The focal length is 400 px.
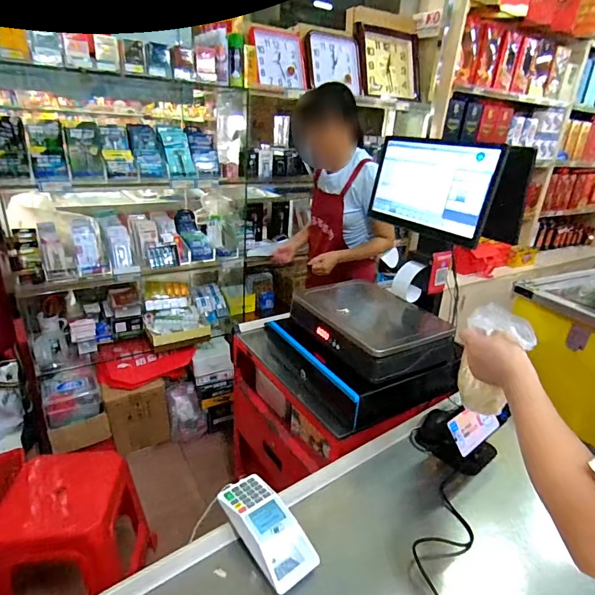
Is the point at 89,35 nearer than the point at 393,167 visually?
No

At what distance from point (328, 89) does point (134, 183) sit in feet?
2.424

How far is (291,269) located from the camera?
213.2 cm

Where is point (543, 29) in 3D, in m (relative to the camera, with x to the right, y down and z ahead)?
(1.239, -1.352, 2.013)

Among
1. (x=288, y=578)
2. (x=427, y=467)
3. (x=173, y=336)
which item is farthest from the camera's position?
(x=173, y=336)

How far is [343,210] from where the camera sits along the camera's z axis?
143.6 cm

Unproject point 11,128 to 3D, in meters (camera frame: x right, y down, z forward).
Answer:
(-0.877, -0.518, 1.227)

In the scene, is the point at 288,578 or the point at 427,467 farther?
the point at 427,467

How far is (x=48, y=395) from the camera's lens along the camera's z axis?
150.3 centimetres

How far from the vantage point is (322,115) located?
133.7 cm

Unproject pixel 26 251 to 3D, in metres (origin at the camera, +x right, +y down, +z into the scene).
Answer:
(-0.989, -0.167, 1.459)

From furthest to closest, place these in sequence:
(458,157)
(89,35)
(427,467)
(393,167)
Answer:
1. (89,35)
2. (393,167)
3. (458,157)
4. (427,467)

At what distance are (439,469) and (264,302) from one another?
1.348m

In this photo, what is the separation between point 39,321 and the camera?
1.570 meters

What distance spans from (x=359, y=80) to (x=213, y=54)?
2.316 ft

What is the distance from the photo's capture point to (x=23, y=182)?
126.1 cm

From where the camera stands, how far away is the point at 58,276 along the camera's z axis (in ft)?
4.648

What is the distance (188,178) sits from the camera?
1482mm

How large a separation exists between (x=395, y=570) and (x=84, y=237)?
1.424m

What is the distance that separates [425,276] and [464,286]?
152.5cm

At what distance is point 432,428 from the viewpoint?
900 mm

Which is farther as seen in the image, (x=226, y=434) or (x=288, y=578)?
(x=226, y=434)

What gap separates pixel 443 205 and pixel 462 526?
67.5 cm
